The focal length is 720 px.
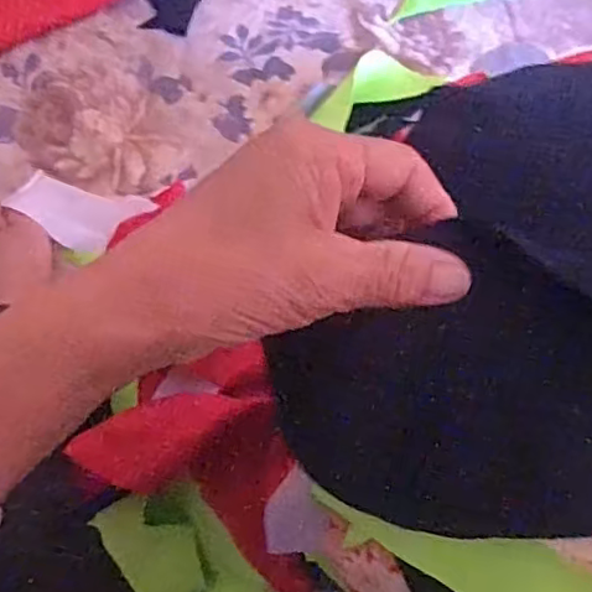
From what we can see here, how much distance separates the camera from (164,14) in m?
0.81

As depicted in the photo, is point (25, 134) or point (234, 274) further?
point (25, 134)

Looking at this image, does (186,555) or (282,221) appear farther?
(186,555)

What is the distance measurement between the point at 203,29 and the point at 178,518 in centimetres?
53.2

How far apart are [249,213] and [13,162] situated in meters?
0.58

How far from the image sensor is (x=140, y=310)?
20.7 cm

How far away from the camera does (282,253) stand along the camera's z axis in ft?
0.72

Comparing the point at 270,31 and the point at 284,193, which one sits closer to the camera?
the point at 284,193

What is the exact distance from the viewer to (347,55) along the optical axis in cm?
77.8

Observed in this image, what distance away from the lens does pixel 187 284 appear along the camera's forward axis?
21.3 centimetres

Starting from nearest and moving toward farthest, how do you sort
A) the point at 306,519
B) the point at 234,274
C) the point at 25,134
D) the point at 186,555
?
the point at 234,274 → the point at 306,519 → the point at 186,555 → the point at 25,134

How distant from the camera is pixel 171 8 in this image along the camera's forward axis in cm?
81.6

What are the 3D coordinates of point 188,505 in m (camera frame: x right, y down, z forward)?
(-0.080, 0.157, 0.531)

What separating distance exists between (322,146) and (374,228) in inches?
2.11

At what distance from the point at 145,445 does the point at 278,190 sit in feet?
1.13

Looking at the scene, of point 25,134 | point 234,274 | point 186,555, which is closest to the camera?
point 234,274

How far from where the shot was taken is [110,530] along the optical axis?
19.80 inches

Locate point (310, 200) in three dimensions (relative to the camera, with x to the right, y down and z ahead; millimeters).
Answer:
(5, -29, 225)

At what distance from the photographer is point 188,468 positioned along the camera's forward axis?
53.4cm

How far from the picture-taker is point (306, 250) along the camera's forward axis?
0.22 m

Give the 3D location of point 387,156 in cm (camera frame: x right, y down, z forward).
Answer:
(3.1, -4.6, 24.4)

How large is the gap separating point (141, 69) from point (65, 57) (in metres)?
0.08

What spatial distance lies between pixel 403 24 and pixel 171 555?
595mm
